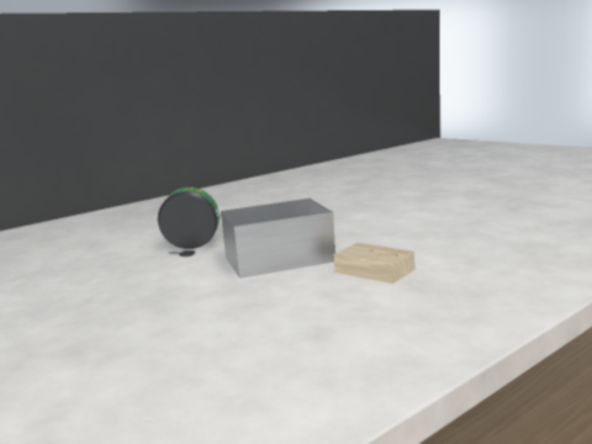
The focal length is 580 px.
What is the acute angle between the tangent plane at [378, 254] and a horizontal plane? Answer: 4°
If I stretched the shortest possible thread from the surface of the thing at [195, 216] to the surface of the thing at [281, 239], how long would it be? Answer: 0.05 metres
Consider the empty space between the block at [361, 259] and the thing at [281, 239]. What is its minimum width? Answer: 0.02 metres
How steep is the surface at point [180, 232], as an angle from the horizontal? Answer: 90°
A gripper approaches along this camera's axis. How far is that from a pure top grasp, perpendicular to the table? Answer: 75°
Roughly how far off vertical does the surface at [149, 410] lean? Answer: 90°
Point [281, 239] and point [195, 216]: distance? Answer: 0.17 metres
